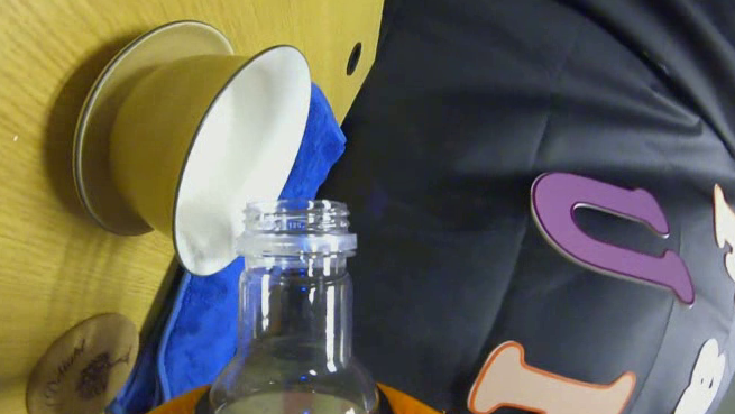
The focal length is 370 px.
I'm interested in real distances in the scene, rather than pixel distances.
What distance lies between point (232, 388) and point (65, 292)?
10.2cm

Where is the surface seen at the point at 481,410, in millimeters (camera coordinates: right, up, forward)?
(175, -310, 402)

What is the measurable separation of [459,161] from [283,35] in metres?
0.409

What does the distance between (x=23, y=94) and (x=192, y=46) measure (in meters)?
0.073

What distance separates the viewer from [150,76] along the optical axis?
102 mm

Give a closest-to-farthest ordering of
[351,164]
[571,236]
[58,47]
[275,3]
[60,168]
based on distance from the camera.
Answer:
[58,47] < [60,168] < [275,3] < [571,236] < [351,164]

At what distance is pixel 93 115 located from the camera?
0.087 m

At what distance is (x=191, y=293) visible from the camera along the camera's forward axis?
0.746 ft

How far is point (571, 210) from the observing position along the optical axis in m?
0.516

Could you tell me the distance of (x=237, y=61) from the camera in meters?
0.098

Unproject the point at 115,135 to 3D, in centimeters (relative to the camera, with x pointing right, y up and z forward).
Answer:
(-8.5, 3.0, 9.8)

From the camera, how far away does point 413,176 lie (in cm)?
57.3

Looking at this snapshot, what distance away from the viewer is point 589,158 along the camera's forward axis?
58.9cm

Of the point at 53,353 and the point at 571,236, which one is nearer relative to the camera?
the point at 53,353

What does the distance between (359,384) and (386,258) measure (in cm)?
41.2

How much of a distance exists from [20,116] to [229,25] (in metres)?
0.137

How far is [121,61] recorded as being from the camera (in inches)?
3.44

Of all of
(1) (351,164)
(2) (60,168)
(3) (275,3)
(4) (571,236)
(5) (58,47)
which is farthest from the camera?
(1) (351,164)

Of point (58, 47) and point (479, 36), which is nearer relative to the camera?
point (58, 47)

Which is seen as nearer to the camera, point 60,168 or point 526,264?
point 60,168

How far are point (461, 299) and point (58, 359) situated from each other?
0.480 metres

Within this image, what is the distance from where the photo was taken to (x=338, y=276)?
0.352 feet

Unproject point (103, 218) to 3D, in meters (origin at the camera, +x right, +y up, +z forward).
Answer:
(-0.097, -0.003, 0.106)
